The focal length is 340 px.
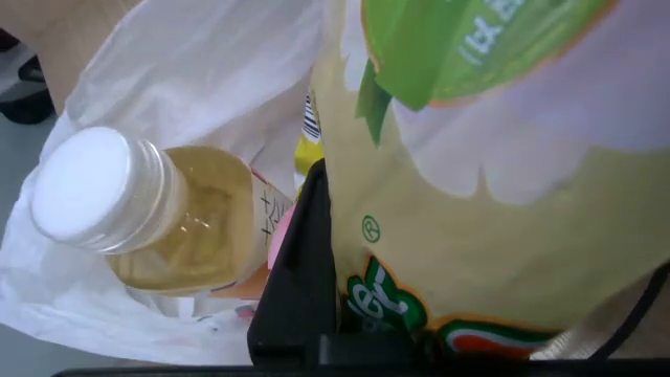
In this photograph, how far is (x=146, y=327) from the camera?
16.9 cm

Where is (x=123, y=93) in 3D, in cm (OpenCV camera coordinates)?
(-14.7, -6.4, 23.4)

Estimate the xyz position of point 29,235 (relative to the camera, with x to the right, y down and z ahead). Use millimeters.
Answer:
(-188, 30, 206)

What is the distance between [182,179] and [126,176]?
2.7 centimetres

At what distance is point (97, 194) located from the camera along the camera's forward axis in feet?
0.389

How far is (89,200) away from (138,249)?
0.101 feet

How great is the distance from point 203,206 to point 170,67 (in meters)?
0.131

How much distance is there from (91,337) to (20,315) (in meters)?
0.040

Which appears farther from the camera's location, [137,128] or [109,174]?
[137,128]

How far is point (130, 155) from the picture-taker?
0.121 m

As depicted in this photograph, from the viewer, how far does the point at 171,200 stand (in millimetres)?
135

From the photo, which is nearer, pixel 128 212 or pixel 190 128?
pixel 128 212

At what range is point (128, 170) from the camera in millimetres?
119

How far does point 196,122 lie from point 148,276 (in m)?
0.143

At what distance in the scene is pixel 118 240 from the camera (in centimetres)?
12.5

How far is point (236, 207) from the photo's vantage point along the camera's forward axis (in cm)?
15.4

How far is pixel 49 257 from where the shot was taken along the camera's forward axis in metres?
0.201

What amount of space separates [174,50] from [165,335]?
17.4 cm

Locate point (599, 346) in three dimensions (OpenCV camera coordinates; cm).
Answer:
(15.0, 9.2, 19.2)

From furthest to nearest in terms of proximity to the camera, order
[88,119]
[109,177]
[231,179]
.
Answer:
1. [88,119]
2. [231,179]
3. [109,177]

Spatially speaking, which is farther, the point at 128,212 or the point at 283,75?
the point at 283,75

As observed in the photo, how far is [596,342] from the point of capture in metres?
0.192

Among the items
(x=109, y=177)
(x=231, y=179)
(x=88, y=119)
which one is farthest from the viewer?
(x=88, y=119)
